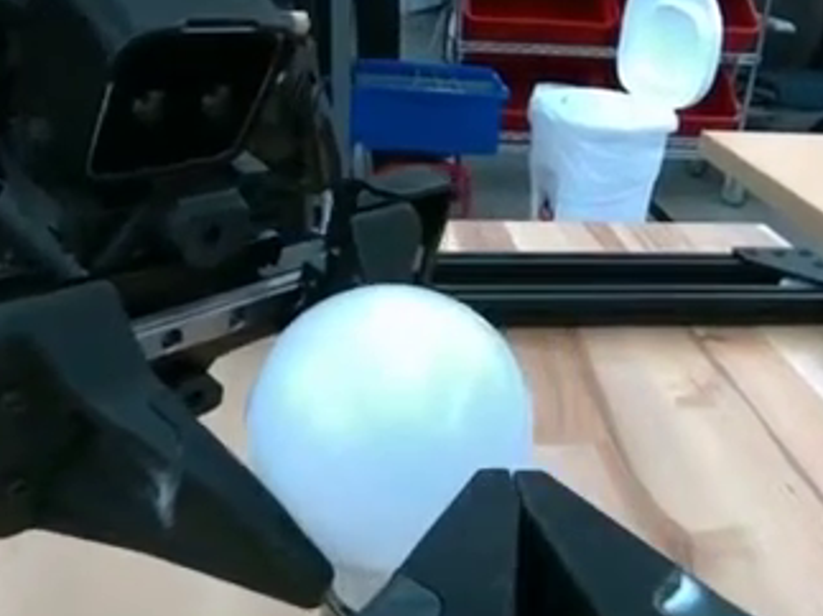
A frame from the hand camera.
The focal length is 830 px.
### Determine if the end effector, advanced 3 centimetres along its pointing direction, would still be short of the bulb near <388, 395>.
yes

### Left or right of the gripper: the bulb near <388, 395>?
left

